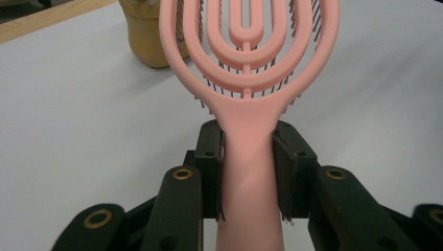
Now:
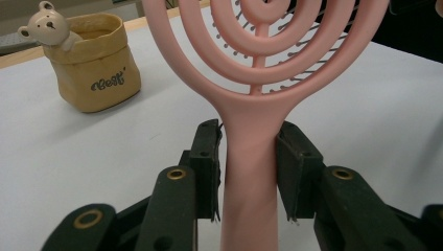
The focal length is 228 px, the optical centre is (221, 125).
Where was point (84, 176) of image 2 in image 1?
[172, 126]
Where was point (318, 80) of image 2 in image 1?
moved
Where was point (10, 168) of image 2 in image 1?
[104, 118]
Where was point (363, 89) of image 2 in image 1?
[419, 48]
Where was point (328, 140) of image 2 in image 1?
[389, 97]
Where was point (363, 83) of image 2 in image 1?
[419, 42]
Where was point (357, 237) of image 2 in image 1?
on the gripper
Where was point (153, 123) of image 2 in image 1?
hidden
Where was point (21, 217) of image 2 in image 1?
[130, 158]
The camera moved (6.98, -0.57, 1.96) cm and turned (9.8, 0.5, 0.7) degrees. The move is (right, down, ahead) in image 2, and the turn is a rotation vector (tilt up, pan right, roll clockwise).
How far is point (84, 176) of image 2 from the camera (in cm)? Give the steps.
Match in image 1: (172, 126)
Lens distortion: small
Without the rotation = (172, 126) rotated by (-9.8, -0.5, -0.7) degrees = (169, 166)
Disparity in x = 169 - 84 = 85 px
Pixels from centre = 169 - 221 = -52 px
Depth = (focal length * move right - pixels from centre * move ahead) / disparity = (228 * 6.98 - (-52) * 1.96) / 85 = (1591.44 - (-101.92)) / 85 = 1693.36 / 85 = 19.9 cm
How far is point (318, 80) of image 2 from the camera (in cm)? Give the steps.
Match in image 1: it moved, so can't triangulate
Depth ~ 7.7 cm
